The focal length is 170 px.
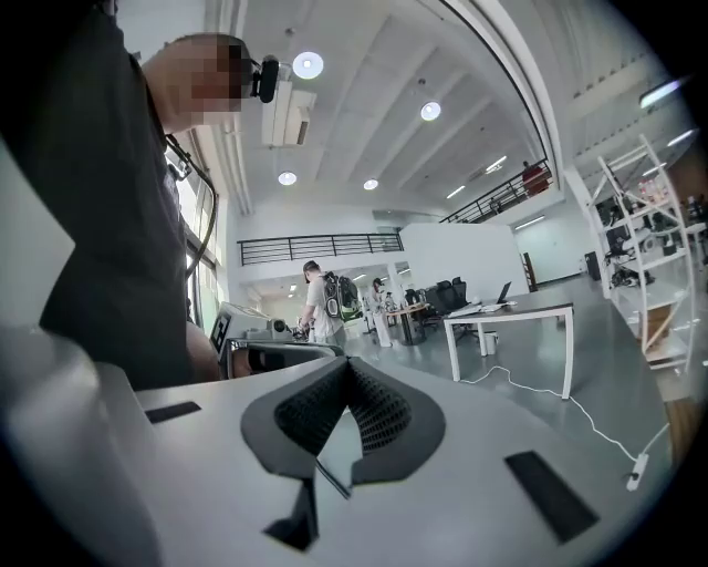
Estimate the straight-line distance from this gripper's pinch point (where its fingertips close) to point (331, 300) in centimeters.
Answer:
154.9

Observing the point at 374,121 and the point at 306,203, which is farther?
the point at 306,203

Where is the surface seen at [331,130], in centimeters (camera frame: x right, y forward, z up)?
(-58.0, 392.0, 424.2)

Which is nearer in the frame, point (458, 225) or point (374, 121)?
point (374, 121)

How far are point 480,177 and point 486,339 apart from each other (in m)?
9.022

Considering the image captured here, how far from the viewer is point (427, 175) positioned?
21.364 ft

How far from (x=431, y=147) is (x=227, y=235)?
7.297 meters

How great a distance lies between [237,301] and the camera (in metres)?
3.701

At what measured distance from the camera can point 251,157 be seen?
382.1cm

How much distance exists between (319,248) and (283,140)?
339.8cm

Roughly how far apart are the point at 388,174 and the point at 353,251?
12.276 feet

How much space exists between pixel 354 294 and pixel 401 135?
5.865m

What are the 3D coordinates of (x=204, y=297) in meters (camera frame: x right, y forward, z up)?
(-2.759, 2.532, -0.389)

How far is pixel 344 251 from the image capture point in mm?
5995

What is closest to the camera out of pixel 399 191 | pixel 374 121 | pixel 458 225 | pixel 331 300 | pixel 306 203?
pixel 331 300

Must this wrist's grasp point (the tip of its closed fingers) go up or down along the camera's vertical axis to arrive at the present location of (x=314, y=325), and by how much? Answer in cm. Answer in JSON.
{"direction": "down", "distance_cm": 46.7}

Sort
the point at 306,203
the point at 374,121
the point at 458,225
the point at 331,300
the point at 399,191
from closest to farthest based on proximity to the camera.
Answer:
the point at 331,300 < the point at 374,121 < the point at 458,225 < the point at 306,203 < the point at 399,191

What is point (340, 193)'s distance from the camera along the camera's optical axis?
6.355 metres

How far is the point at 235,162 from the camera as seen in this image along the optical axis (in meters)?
2.925

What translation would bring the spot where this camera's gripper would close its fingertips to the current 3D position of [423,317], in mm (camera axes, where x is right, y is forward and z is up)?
(1816, 3864, -972)

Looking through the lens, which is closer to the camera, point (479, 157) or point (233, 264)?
point (233, 264)

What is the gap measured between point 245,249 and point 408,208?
724.9cm

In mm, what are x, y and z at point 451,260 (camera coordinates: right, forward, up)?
(3267, 4959, 515)

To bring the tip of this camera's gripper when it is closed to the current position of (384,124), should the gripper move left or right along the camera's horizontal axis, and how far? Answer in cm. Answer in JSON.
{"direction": "right", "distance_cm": 102.8}

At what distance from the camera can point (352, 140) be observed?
174.12 inches

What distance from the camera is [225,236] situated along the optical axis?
3399 millimetres

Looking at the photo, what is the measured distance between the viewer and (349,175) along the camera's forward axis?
19.300 feet
